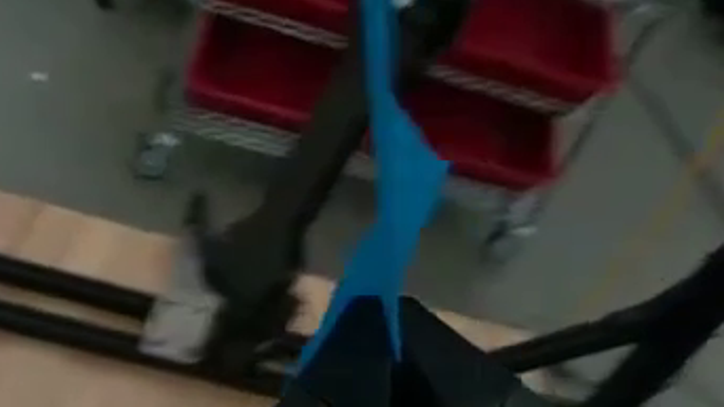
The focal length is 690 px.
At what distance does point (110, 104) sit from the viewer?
7.359 ft

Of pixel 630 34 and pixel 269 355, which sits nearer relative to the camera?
pixel 269 355

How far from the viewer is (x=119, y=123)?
85.57 inches

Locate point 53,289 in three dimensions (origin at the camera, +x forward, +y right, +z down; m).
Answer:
(0.646, -0.300, 0.084)

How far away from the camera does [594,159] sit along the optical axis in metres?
3.216

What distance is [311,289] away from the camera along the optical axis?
783 millimetres

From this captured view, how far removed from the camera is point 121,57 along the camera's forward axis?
2485mm

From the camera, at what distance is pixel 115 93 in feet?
7.532

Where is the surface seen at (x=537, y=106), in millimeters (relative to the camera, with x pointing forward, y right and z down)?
(2030, 508, -283)

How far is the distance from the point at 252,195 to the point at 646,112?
2.723 m

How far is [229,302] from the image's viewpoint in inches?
23.54

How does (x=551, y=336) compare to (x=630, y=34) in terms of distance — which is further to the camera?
(x=630, y=34)

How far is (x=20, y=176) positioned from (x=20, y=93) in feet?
1.370

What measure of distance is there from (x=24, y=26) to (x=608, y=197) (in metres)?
2.421

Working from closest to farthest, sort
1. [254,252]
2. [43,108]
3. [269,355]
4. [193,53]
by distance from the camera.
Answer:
1. [254,252]
2. [269,355]
3. [193,53]
4. [43,108]

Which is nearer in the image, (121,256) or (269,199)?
(269,199)

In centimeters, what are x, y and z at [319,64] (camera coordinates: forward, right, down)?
(201.0, -12.8, -40.9)

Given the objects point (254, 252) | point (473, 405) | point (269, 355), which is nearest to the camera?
point (473, 405)

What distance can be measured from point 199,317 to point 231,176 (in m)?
1.522

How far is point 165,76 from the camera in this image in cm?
247.9

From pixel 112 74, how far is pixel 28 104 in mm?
364

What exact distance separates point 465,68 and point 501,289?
0.709 meters

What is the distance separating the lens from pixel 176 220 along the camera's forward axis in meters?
1.913
